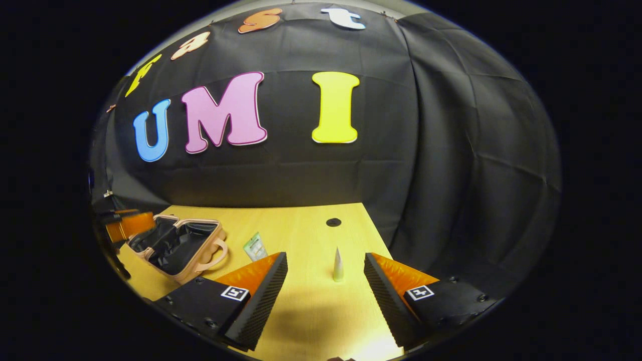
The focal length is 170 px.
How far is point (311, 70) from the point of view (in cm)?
42.2

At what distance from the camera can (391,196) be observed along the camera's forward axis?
67.4 centimetres

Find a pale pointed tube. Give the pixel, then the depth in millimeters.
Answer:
(338, 265), 289 millimeters

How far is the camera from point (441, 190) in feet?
1.650

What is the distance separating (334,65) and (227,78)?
0.387 metres

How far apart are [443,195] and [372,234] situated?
34.0 cm

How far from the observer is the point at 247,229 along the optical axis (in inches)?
20.66

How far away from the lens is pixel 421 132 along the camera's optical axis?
1.797 ft

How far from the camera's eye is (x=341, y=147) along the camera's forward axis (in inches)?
21.92

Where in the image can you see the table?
(301, 311)

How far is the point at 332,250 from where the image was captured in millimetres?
414

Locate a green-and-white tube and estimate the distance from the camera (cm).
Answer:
(255,246), 27.9 cm

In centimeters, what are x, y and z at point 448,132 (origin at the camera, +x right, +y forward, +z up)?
(48.0, 43.6, 22.3)

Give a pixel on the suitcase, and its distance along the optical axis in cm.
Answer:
[200,267], 26.7 cm

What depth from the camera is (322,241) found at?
0.458m

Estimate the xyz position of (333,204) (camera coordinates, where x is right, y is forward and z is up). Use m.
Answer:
(0.051, 0.677, -0.096)

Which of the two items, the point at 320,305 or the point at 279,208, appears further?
the point at 279,208

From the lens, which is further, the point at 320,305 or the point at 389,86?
the point at 389,86

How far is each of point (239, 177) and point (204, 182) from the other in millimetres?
188

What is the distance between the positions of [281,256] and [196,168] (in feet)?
2.136
